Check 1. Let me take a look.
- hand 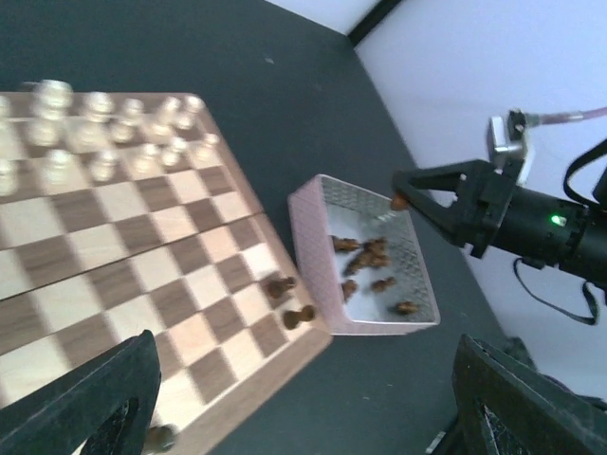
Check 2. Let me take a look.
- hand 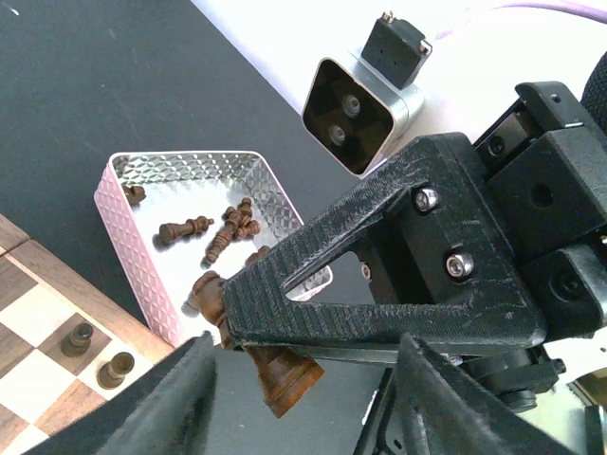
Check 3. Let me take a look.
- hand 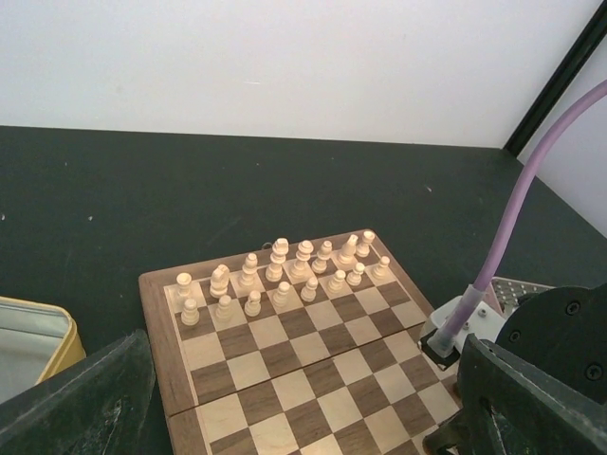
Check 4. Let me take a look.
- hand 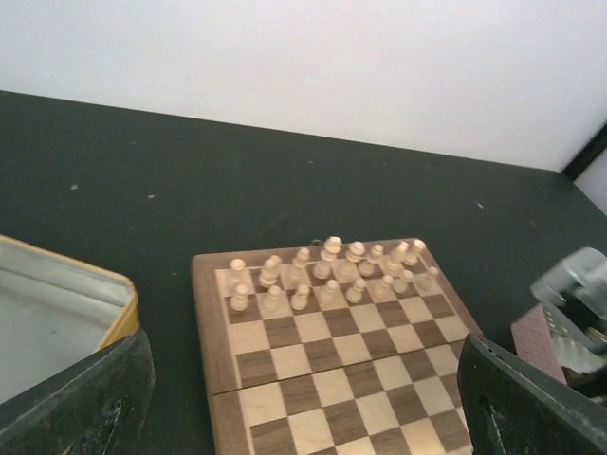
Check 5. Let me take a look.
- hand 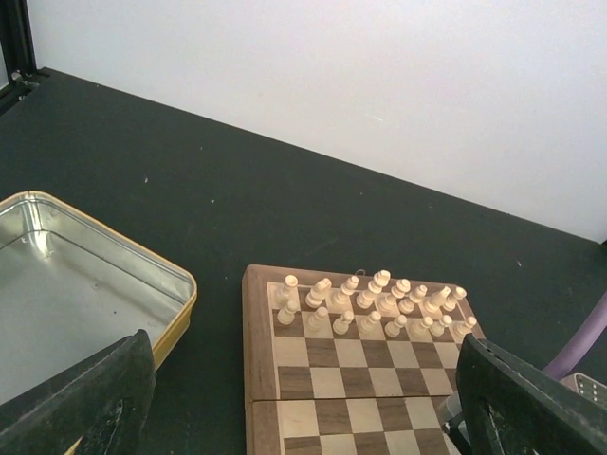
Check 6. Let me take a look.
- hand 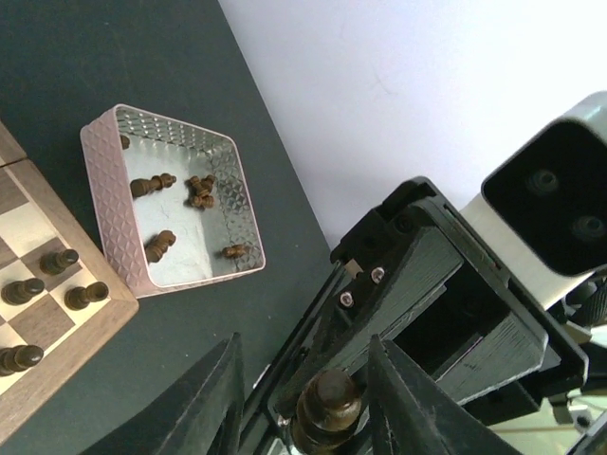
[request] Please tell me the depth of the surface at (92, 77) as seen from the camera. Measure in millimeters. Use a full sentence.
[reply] The surface at (92, 77) appears at a camera distance of 371 mm.
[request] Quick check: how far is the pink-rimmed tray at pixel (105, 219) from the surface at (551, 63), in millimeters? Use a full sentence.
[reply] The vector from the pink-rimmed tray at pixel (105, 219) to the surface at (551, 63) has a length of 639 mm.
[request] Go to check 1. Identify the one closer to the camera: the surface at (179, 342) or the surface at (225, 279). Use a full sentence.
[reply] Between the surface at (179, 342) and the surface at (225, 279), the lens is nearest to the surface at (179, 342).
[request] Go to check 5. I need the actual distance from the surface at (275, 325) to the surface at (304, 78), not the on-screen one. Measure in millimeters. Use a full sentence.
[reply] Measured in 3D, the distance from the surface at (275, 325) to the surface at (304, 78) is 406 mm.
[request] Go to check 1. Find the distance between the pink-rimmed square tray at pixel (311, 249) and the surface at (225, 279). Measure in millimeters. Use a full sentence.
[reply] The vector from the pink-rimmed square tray at pixel (311, 249) to the surface at (225, 279) has a length of 117 mm.
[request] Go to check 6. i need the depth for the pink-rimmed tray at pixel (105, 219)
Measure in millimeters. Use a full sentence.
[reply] The pink-rimmed tray at pixel (105, 219) lies at roughly 325 mm from the camera.
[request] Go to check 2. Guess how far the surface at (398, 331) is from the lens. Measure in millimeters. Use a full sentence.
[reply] The surface at (398, 331) appears at a camera distance of 92 mm.
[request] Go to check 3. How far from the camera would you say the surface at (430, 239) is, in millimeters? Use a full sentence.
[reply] From where the picture was taken, the surface at (430, 239) is about 544 mm away.
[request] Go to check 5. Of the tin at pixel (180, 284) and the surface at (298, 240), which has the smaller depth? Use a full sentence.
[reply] In the depth comparison of the tin at pixel (180, 284) and the surface at (298, 240), the closer one is the tin at pixel (180, 284).
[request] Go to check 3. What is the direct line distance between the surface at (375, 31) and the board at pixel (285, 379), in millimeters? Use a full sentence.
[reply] Between the surface at (375, 31) and the board at pixel (285, 379), the distance is 545 mm.
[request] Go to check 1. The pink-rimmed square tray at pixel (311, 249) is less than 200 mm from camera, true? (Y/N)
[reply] N
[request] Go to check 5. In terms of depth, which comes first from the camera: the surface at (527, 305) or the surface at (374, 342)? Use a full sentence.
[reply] In the comparison between the surface at (527, 305) and the surface at (374, 342), the closer to the camera is the surface at (374, 342).
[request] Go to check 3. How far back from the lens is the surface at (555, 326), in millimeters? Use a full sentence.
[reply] The distance between the lens and the surface at (555, 326) is 144 mm.
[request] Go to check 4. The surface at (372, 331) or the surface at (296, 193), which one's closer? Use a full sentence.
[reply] Between the surface at (372, 331) and the surface at (296, 193), the nearer to the camera turns out to be the surface at (372, 331).
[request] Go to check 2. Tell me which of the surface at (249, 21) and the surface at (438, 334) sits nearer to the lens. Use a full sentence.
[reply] In the comparison between the surface at (249, 21) and the surface at (438, 334), the closer to the camera is the surface at (438, 334).
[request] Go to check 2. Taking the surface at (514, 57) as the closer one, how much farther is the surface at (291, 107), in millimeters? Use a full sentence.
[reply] Along the optical axis, the surface at (291, 107) lies beyond the surface at (514, 57) by 141 mm.
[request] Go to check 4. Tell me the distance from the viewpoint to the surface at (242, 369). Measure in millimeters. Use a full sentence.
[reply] Seen from the camera, the surface at (242, 369) lies at a depth of 307 mm.
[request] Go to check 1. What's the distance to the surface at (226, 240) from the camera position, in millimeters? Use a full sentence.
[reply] Along the camera's viewing axis, the surface at (226, 240) is 327 mm out.
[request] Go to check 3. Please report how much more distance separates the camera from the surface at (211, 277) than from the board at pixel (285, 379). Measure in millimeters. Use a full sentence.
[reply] Compared with the board at pixel (285, 379), the surface at (211, 277) is farther from the lens by 55 mm.
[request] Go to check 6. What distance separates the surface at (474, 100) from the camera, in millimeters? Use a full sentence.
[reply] Measured from the camera, the surface at (474, 100) is 606 mm away.
